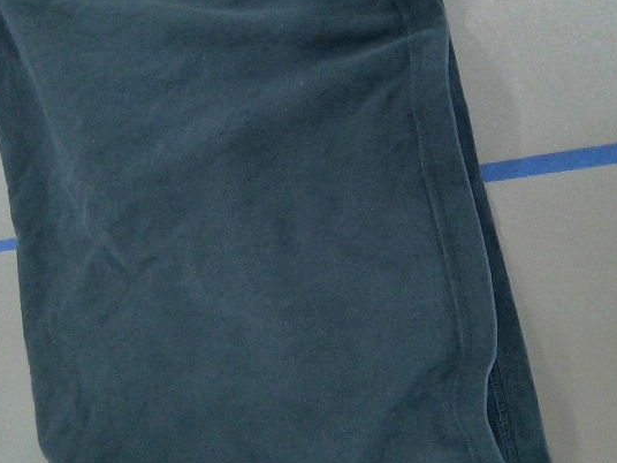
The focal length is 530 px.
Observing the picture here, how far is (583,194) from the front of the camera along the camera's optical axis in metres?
0.261

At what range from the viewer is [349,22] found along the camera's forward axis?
1.022 feet

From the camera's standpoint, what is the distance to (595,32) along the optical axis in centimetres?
25.9

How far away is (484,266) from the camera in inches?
10.82

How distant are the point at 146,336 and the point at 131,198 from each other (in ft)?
0.317

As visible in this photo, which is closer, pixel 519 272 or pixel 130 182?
pixel 519 272

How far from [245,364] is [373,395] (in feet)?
0.279

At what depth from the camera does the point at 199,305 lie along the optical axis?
35.1 cm

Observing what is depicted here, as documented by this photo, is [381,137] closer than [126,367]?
Yes

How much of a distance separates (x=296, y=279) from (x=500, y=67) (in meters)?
0.161

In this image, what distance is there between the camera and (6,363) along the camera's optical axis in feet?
1.515

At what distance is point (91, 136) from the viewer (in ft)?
1.245

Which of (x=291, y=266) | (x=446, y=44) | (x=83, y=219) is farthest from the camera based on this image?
(x=83, y=219)

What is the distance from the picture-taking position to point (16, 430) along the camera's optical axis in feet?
1.498

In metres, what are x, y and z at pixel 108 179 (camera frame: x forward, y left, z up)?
(0.372, 0.138, 0.036)

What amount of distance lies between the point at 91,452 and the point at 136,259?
5.93 inches

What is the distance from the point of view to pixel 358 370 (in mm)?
300

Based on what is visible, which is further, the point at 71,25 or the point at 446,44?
the point at 71,25

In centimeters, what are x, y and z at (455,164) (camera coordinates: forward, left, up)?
(27.8, -7.7, 3.5)

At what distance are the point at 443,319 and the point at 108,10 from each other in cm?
31.5

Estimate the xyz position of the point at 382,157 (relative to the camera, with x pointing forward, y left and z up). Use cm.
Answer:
(29.5, -4.1, 4.1)

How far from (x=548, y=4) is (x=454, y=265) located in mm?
140

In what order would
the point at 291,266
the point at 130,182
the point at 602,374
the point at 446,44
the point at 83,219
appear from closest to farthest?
the point at 602,374 → the point at 446,44 → the point at 291,266 → the point at 130,182 → the point at 83,219
